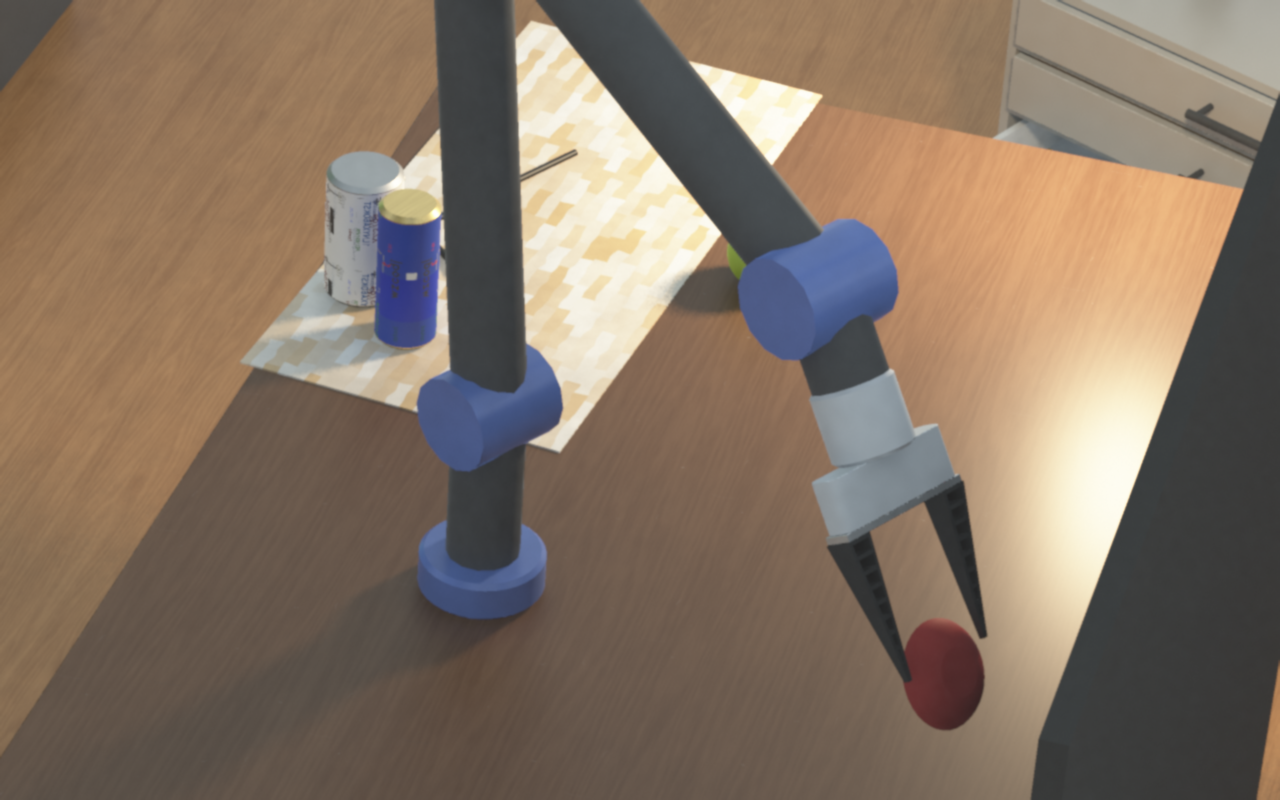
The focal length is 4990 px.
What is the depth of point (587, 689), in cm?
387.7
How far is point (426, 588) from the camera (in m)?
3.950
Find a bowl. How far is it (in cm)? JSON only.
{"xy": [944, 674], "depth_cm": 356.5}
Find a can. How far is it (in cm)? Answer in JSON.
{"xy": [355, 223], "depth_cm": 423.9}
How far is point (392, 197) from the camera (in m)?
4.190
